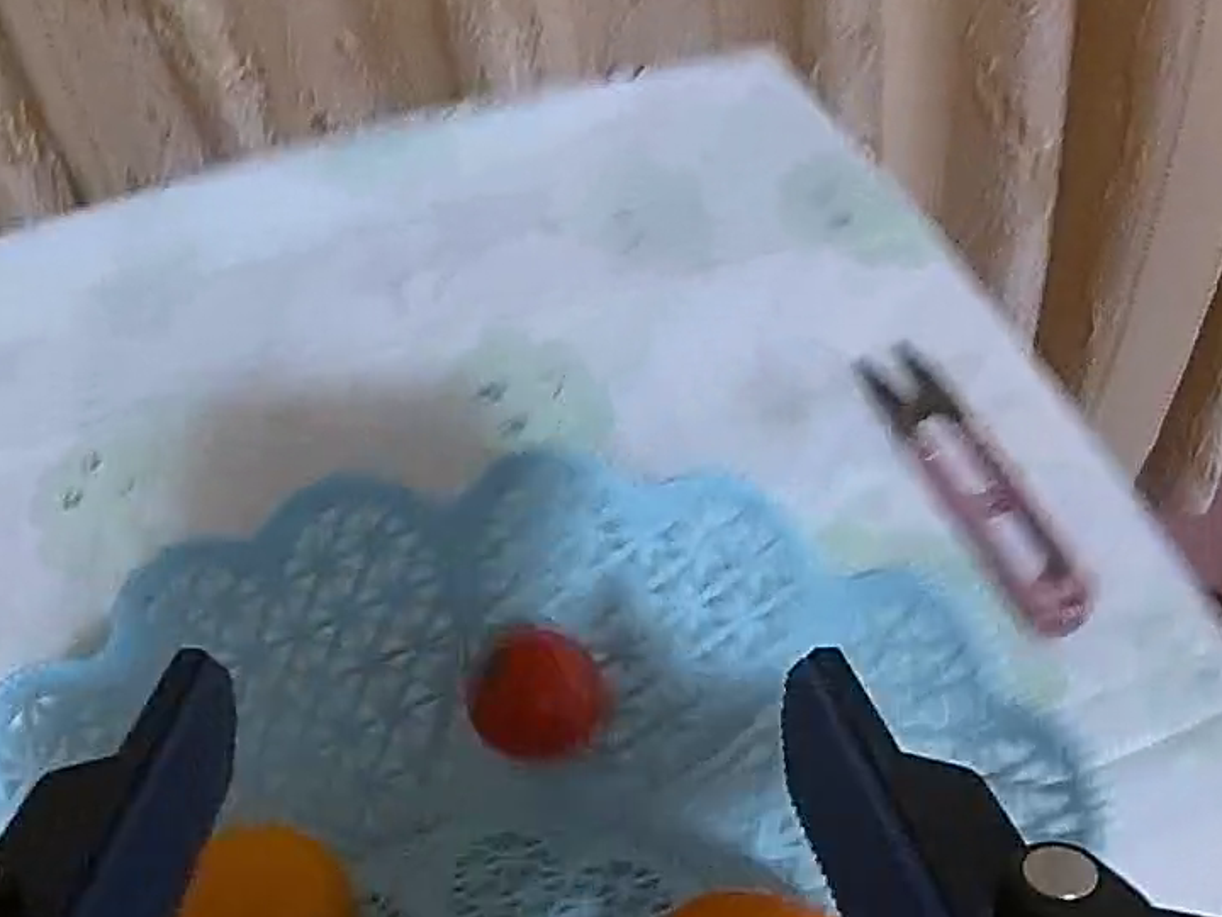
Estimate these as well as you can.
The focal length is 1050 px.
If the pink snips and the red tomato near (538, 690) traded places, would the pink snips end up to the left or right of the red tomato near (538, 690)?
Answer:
left
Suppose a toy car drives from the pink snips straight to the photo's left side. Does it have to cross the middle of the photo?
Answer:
yes
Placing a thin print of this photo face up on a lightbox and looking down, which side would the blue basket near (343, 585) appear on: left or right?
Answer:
left
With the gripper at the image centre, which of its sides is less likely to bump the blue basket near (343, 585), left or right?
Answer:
right
